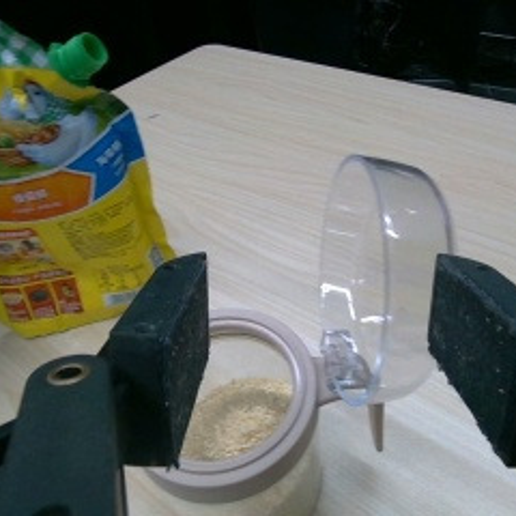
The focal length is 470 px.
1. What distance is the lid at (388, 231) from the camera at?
11.8 centimetres or so.
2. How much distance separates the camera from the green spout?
Depth: 21.7 centimetres.
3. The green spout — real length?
Approximately 2.5 centimetres.
